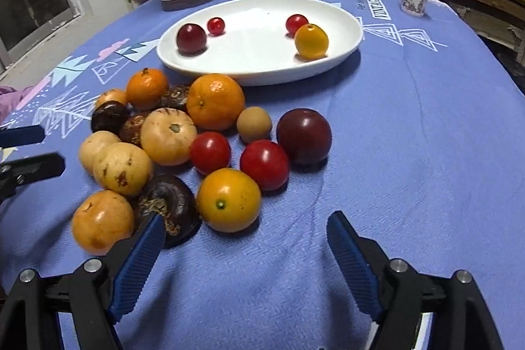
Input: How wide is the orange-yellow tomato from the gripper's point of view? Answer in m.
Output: About 0.035 m, judging by the image.
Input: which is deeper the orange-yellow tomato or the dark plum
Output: That would be the dark plum.
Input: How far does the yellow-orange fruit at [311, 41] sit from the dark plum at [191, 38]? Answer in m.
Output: roughly 0.145 m
